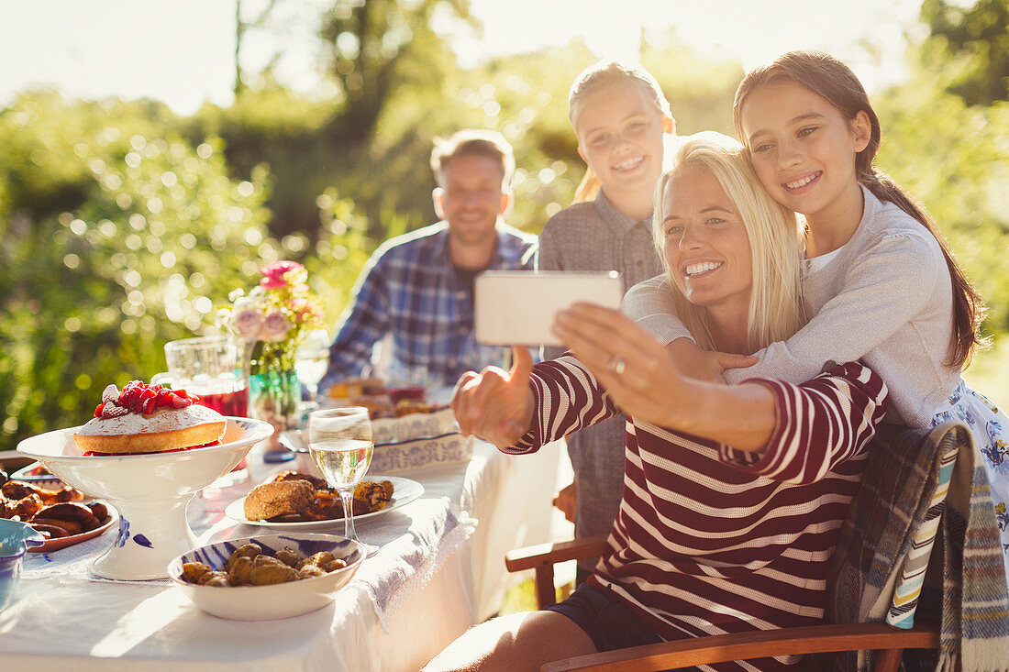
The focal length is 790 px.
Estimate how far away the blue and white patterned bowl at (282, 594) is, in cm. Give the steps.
Opposite edges: (167, 570), (365, 559)
Physical size: about 28.8 cm
Apparent size = sqrt((365 - 167)^2 + (570 - 559)^2) = 198 px
Depth = focal length * physical size / apparent size = 790 * 28.8 / 198 = 114.9 cm
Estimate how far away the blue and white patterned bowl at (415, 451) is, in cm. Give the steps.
Opposite edges: (371, 460), (474, 446)
Physical size: about 27.2 cm
Apparent size = sqrt((474 - 371)^2 + (460 - 446)^2) = 104 px
Depth = focal length * physical size / apparent size = 790 * 27.2 / 104 = 206.6 cm
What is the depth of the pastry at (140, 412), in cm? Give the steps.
Opposite edges: (75, 433), (226, 426)
Physical size: about 26.4 cm
Apparent size = sqrt((226 - 75)^2 + (433 - 426)^2) = 151 px
Depth = focal length * physical size / apparent size = 790 * 26.4 / 151 = 138.1 cm
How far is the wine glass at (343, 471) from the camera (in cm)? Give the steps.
Opposite edges: (340, 407), (347, 538)
Physical size: about 24.0 cm
Apparent size = sqrt((347 - 340)^2 + (538 - 407)^2) = 131 px
Depth = focal length * physical size / apparent size = 790 * 24.0 / 131 = 144.7 cm
